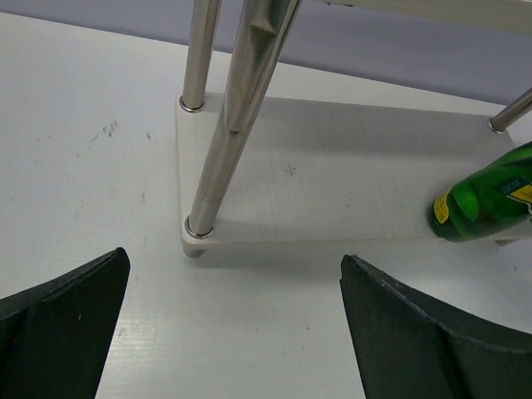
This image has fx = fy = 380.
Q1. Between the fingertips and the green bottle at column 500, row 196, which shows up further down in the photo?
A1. The fingertips.

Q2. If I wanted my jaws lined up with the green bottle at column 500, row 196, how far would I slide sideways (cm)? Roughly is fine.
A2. Right: 28 cm.

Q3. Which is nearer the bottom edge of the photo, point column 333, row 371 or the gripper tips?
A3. Point column 333, row 371.

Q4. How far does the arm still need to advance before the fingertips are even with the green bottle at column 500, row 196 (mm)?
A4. ~198 mm.

